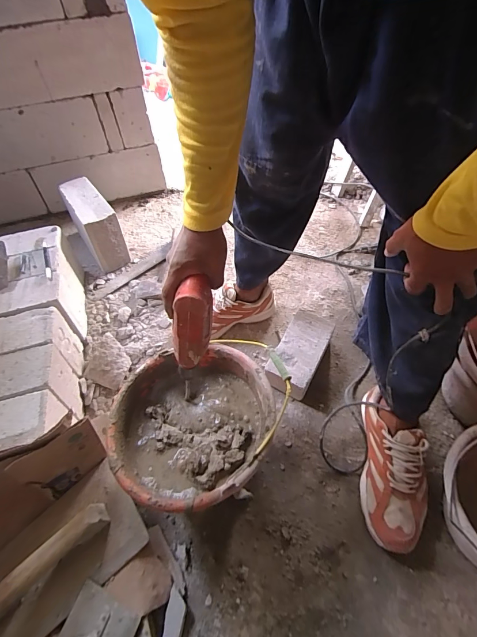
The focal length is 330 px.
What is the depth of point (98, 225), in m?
1.058
